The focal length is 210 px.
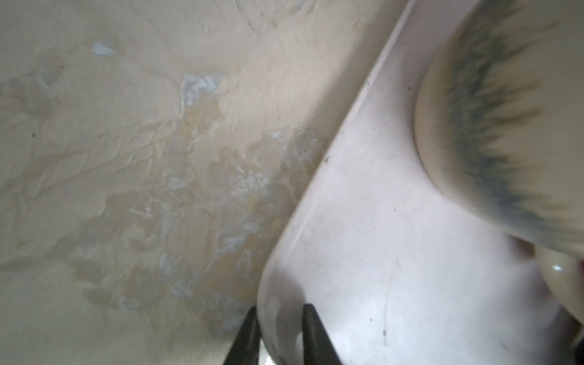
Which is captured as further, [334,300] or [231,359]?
[334,300]

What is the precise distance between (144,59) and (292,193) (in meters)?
0.091

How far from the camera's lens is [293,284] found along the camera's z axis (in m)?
0.100

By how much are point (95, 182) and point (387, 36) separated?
0.155 metres

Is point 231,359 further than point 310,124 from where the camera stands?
No

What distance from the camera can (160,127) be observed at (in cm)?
9.6

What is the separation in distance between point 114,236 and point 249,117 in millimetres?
80

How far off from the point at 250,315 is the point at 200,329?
3.5 centimetres

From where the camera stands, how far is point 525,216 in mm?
70

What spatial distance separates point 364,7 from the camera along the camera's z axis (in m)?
0.107

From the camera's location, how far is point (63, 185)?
0.299ft

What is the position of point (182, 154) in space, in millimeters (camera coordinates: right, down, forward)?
(-51, -12, 97)

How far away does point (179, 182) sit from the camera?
0.097 metres

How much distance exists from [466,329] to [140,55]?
0.642ft

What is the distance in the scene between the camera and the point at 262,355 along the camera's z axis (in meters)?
0.100

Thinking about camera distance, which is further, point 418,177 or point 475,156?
point 418,177

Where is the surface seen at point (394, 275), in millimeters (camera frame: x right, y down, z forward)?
(48, 41, 104)

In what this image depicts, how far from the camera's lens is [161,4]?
0.096 m

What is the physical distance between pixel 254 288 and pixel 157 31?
0.402 feet

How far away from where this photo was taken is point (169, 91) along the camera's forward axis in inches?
3.79

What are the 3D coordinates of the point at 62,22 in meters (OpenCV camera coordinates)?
(-0.106, -0.069, 0.091)
